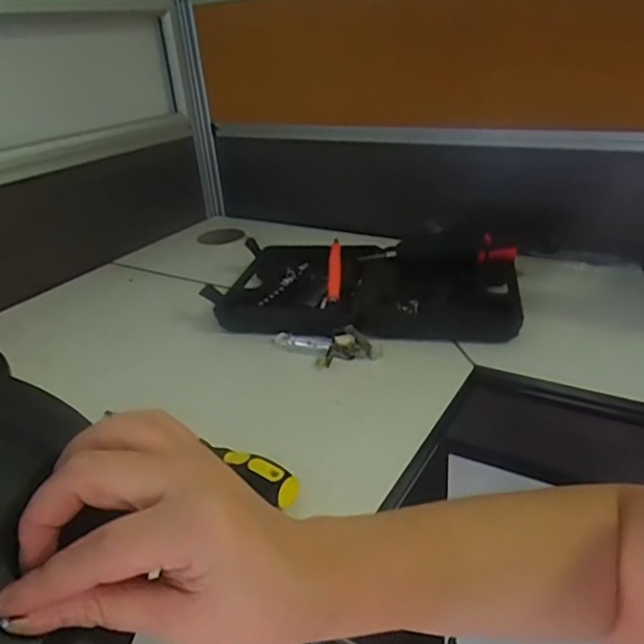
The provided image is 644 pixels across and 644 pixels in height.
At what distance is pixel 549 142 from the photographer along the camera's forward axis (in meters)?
0.701

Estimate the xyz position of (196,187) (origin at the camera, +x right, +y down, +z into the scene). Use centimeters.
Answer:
(-22.7, -24.3, 104.2)

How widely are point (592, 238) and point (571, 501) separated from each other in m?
0.478

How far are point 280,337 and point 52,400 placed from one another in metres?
0.376

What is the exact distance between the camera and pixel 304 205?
1.025m

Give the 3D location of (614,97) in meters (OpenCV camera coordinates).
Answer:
(0.368, -0.282, 0.721)

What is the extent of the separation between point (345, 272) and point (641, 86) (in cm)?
43.1

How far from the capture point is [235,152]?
39.52 inches

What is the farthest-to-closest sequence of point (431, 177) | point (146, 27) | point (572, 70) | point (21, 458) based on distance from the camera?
point (146, 27), point (431, 177), point (572, 70), point (21, 458)

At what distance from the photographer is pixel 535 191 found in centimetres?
71.6

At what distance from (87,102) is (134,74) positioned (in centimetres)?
14.0

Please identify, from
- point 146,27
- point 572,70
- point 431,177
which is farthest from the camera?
point 146,27

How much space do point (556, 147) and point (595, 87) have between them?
76mm

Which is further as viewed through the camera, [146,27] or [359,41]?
[146,27]

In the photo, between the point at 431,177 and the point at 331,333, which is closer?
the point at 331,333

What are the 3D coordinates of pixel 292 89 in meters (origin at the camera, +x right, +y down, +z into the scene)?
(-0.043, -0.336, 0.833)

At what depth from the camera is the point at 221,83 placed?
0.933 metres

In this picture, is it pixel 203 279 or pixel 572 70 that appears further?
pixel 203 279

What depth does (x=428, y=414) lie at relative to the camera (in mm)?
513

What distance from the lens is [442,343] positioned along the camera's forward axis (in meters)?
0.601

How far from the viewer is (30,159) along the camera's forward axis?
0.804 metres

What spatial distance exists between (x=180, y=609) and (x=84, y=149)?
0.800 m

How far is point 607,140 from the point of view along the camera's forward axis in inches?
26.24
